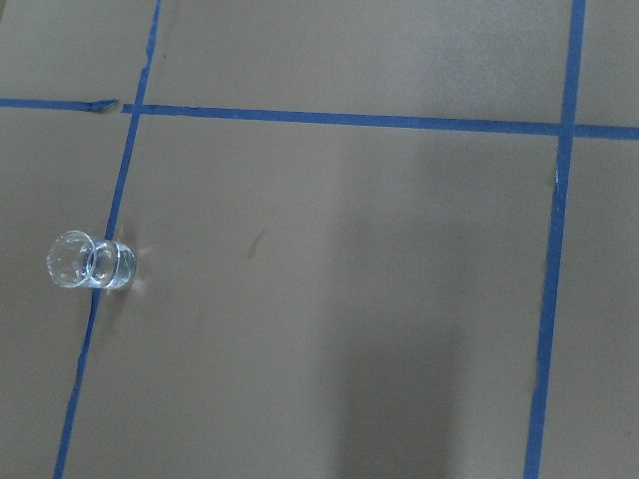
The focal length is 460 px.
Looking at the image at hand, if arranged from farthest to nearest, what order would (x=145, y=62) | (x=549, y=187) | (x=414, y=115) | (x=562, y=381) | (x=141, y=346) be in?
(x=145, y=62) > (x=141, y=346) > (x=414, y=115) > (x=549, y=187) > (x=562, y=381)

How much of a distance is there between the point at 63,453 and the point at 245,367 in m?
0.20

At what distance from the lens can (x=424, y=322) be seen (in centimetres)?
37.2

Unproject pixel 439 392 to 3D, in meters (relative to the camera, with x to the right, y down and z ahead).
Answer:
(0.093, 0.121, 0.361)

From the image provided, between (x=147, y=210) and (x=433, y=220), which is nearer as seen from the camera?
(x=433, y=220)

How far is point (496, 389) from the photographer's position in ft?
1.15

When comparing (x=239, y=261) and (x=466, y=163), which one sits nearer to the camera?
(x=466, y=163)

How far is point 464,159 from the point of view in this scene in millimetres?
383

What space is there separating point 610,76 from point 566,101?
0.123ft

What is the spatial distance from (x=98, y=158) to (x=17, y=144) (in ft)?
0.37

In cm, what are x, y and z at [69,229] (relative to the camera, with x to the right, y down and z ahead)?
(-25.9, -0.9, 47.5)

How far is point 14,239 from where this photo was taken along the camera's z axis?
1.610 ft

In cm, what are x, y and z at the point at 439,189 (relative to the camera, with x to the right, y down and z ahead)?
(9.9, -4.1, 38.5)

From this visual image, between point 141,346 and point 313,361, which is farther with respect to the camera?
point 141,346

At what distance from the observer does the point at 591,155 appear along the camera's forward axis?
1.178 feet

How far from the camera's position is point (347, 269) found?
394mm

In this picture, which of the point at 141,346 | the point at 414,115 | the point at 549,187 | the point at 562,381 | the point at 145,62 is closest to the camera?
the point at 562,381

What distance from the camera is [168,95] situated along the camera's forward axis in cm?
46.8

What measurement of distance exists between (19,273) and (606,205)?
1.813 ft

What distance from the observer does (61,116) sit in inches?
19.69

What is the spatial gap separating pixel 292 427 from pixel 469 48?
35.6 cm

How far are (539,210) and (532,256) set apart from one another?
3.8 cm

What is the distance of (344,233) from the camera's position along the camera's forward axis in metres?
0.40
